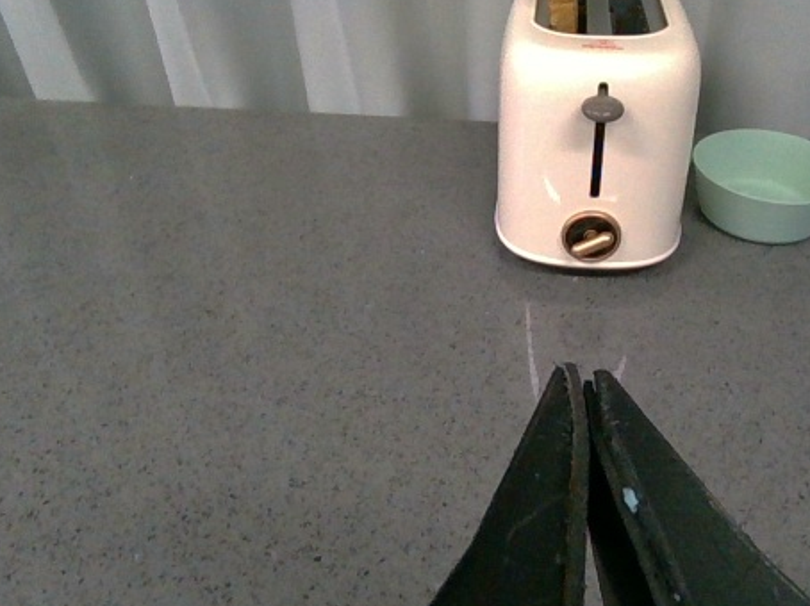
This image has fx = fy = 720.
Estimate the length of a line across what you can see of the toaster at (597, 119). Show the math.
Real size ≈ 12.2 cm
Edge pixels: (501, 112), (693, 126)
Apparent size = √((693 − 501)² + (126 − 112)²) = 193 px
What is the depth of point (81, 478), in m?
0.362
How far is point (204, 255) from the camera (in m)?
0.532
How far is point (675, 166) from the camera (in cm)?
46.1
